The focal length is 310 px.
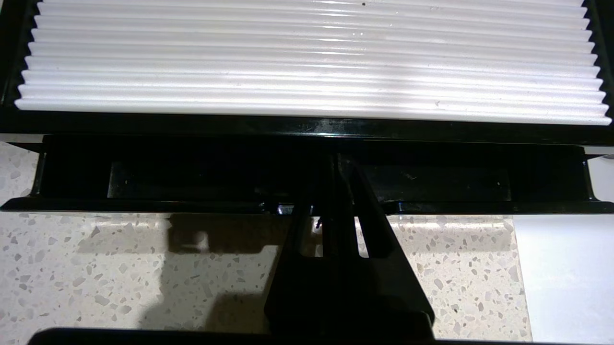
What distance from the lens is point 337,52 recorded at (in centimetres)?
10.3

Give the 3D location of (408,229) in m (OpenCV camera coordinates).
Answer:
(0.050, 0.027, 0.156)

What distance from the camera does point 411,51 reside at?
105 mm

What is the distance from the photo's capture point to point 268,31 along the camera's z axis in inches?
4.05

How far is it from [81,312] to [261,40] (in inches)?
5.57

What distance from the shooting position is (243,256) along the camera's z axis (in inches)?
5.88

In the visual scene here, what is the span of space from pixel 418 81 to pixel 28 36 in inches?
4.89

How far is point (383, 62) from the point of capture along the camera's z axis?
0.338ft

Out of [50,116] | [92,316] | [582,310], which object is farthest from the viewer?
[582,310]

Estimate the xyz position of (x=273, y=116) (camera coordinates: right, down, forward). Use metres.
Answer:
(-0.011, -0.018, 0.096)

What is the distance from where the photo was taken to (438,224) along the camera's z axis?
15.8cm

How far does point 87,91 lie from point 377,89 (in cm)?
9.0

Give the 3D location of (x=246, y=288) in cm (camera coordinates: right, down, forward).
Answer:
(-2.9, 5.3, 14.7)

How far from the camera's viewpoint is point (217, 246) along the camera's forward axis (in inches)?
5.89

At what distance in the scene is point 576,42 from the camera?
112 millimetres

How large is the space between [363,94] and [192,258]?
10.9 cm

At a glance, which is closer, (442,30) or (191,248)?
(442,30)

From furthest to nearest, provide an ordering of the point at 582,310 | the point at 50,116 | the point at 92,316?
the point at 582,310 → the point at 92,316 → the point at 50,116

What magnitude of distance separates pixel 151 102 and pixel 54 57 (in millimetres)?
34

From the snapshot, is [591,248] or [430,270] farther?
[591,248]

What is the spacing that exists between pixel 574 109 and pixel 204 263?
159 mm

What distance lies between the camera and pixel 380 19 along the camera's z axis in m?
0.107

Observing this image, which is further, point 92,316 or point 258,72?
point 92,316
